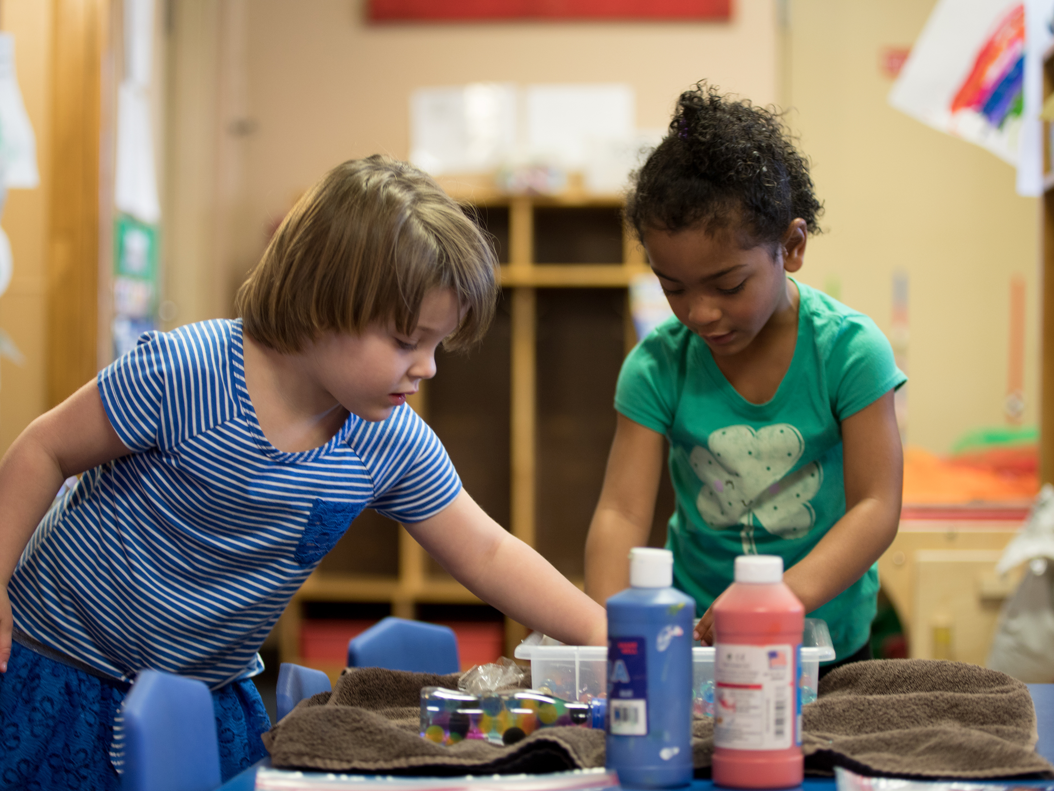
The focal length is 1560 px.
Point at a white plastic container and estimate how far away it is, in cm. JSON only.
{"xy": [592, 666], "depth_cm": 139.9}
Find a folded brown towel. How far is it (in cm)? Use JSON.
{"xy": [396, 740], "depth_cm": 123.9}
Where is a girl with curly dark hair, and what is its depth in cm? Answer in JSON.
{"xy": [750, 386], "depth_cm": 164.5}
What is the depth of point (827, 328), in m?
1.601
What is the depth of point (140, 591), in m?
1.457
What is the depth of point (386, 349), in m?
1.372
